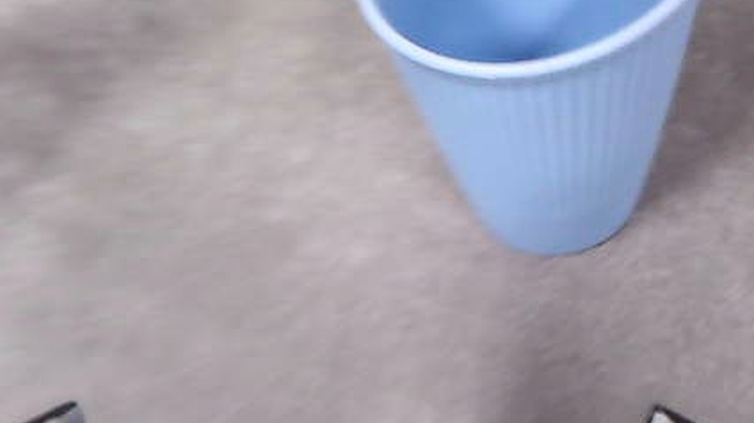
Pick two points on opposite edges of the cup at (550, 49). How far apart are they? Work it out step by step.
Real size ≈ 6.9 cm
Endpoints: (388, 49), (685, 49)
Size in pixels = 685 - 388 = 297 px
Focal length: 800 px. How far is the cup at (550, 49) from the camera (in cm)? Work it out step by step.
Distance = focal length · real size / size in pixels = 800 · 6.9 / 297 = 18.6 cm
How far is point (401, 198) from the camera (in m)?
0.293
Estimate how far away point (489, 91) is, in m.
0.180
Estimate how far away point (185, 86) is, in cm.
34.6
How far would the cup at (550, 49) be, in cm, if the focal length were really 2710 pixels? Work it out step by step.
Distance = focal length · real size / size in pixels = 2710 · 6.9 / 297 = 63.0 cm
